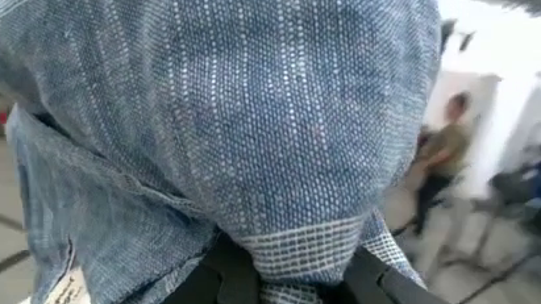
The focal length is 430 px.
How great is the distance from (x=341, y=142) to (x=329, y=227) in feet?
0.058

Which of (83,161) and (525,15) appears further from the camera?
(525,15)

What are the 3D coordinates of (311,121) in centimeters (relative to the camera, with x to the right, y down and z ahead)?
(0.8, -0.6, 9.0)

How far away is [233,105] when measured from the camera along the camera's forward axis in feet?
0.294

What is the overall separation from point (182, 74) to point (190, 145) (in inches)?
0.61

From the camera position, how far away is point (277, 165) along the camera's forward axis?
0.293ft

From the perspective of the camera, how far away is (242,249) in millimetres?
81

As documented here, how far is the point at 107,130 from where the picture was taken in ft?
0.367

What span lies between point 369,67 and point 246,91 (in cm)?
2.7

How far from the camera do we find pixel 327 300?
7.6cm

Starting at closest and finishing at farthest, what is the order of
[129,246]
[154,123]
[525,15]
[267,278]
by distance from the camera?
[267,278], [154,123], [129,246], [525,15]

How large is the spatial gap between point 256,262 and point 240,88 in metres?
0.036

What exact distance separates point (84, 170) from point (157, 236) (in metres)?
0.032

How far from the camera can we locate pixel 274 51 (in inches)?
3.53

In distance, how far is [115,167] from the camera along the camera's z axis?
117 mm

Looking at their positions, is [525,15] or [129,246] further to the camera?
[525,15]

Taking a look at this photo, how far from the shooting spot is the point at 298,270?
0.297ft

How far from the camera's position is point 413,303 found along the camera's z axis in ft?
0.208

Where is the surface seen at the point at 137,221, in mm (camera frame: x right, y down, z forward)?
(-38, 20, 120)

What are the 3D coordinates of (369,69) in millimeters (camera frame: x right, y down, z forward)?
(21, -18, 92)

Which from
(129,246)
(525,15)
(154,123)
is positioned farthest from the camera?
(525,15)

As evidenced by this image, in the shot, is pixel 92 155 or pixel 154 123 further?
pixel 92 155
